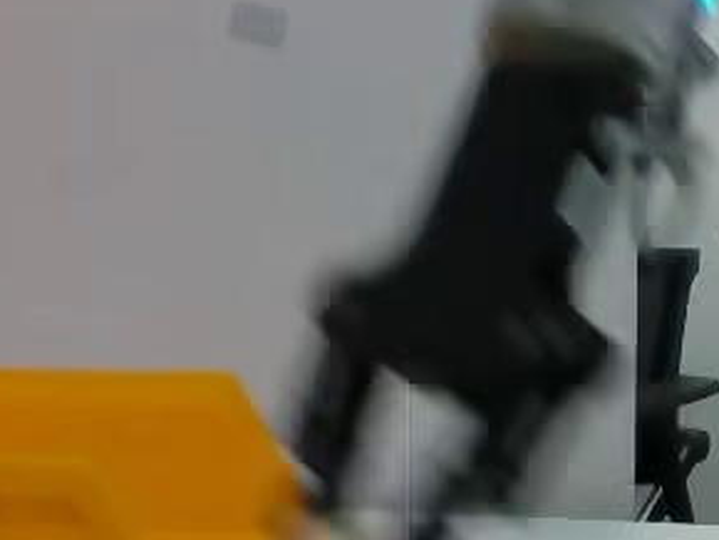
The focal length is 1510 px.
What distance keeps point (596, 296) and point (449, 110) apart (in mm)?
128

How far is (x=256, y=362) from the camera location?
849 millimetres

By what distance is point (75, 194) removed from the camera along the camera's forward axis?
858mm

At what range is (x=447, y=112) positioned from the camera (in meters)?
0.81

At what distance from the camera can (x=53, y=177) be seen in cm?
85.9

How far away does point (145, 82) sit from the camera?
2.768ft

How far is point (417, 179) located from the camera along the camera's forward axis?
82.1 cm

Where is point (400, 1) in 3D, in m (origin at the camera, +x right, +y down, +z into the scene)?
(0.022, -0.143, 0.812)

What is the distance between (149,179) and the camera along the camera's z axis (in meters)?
0.85

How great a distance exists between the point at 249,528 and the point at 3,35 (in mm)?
402

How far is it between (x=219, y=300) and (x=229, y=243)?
3.3 centimetres

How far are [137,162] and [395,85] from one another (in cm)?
15.0

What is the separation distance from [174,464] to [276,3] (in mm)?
343

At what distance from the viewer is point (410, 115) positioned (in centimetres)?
81.8

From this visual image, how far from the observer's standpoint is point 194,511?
560 millimetres

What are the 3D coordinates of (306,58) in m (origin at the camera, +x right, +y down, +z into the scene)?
(-0.028, -0.114, 0.825)

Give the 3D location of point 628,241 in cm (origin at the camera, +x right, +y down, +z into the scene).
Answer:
(14.5, -1.6, 81.0)
